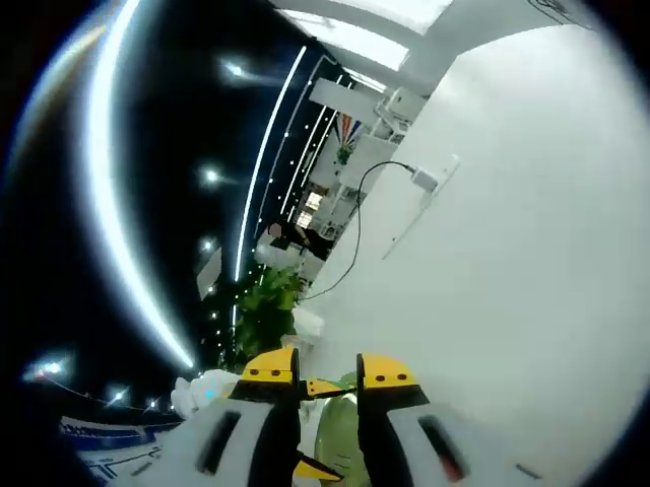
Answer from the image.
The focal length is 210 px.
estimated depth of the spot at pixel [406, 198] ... 53.3 cm
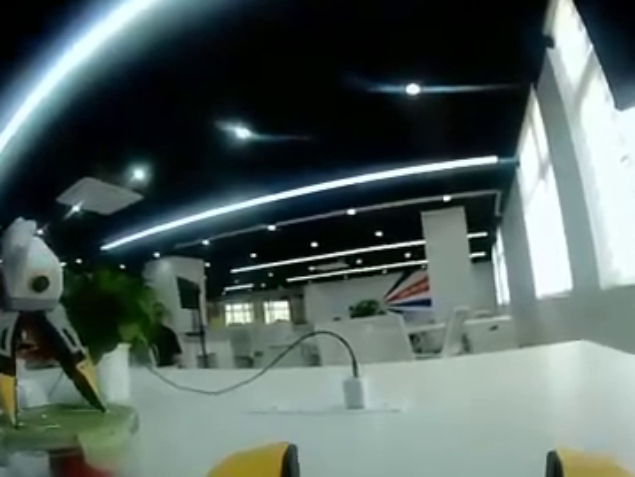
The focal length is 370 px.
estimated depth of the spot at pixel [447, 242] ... 513.3 cm
